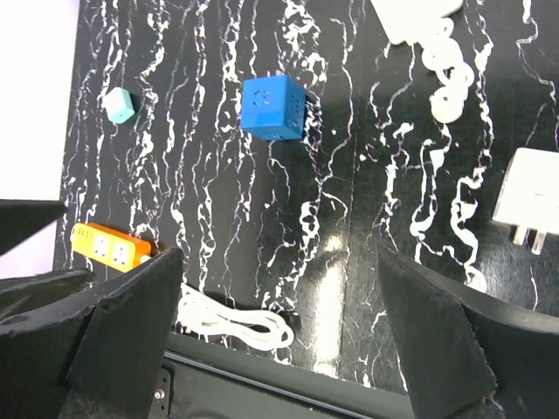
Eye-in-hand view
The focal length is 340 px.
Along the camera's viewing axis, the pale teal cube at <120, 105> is 0.565m out.
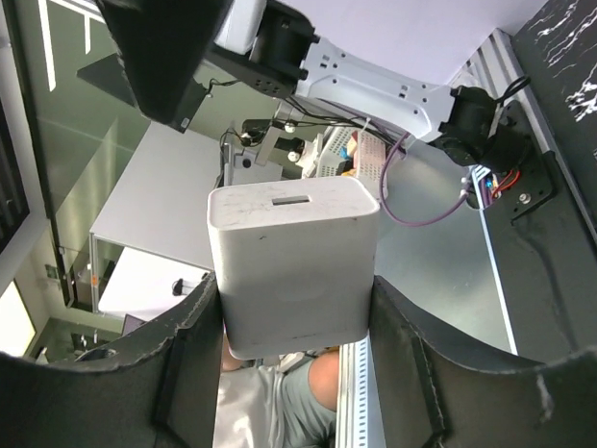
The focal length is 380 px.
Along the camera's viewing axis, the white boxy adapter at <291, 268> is 0.117m out.
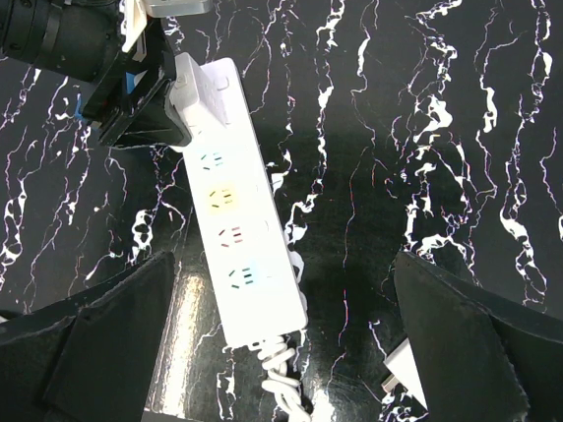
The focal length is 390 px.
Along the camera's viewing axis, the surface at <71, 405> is 0.081m out.
